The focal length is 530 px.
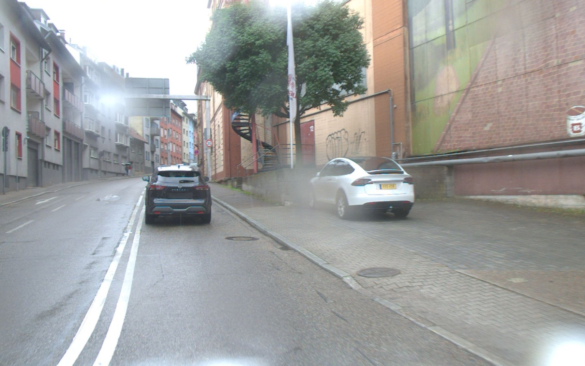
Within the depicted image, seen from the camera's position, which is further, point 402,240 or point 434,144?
point 434,144

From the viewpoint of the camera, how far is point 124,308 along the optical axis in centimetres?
628

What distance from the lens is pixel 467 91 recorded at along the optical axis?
2038cm

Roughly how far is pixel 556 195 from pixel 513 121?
3.11 meters

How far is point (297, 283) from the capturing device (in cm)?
790

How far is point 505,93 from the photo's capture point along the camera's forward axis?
61.4 ft

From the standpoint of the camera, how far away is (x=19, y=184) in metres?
31.6

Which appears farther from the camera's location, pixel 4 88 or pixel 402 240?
pixel 4 88

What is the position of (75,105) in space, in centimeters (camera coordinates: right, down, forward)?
(-2114, -714, 5134)

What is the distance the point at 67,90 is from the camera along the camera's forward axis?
51.5m

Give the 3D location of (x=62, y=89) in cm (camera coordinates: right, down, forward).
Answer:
(-1906, -734, 4366)

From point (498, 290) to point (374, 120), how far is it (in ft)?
63.5

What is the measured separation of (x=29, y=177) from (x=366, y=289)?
3293 cm

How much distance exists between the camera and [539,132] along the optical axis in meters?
17.5

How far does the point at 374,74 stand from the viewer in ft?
84.3

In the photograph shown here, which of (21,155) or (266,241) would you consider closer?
(266,241)

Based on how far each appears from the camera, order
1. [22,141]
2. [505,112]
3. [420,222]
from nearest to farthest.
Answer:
[420,222], [505,112], [22,141]

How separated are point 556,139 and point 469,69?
4.70 meters

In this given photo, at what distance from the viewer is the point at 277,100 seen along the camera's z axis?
20.7m

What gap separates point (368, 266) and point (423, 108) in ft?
50.6

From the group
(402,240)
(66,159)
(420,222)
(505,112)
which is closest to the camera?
(402,240)

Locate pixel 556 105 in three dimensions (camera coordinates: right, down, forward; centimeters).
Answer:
(852, -237, 1690)

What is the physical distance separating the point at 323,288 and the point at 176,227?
8393 mm
